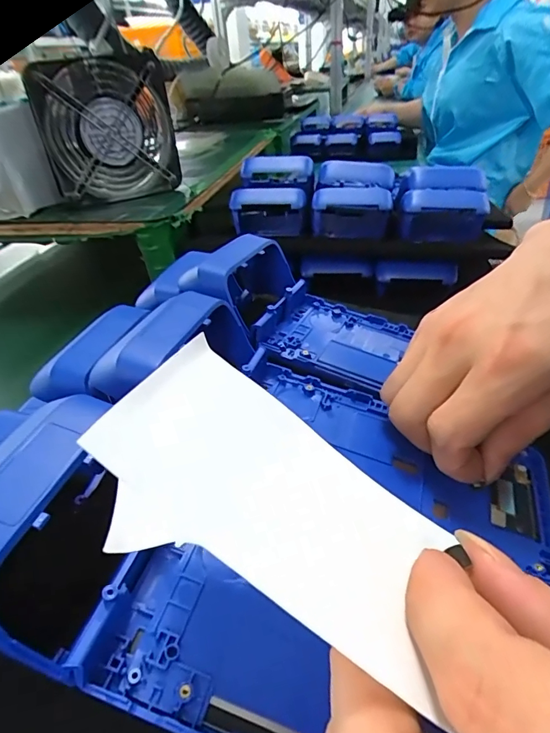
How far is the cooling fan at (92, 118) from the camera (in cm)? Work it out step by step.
Opposite edges: (88, 55), (117, 202)
Real size ≈ 17.7 cm
Apparent size = √((117 - 88)² + (202 - 55)²) = 150 px
Focal length ≈ 440 px
Depth = focal length × real size / apparent size = 440 × 17.7 / 150 = 51.9 cm
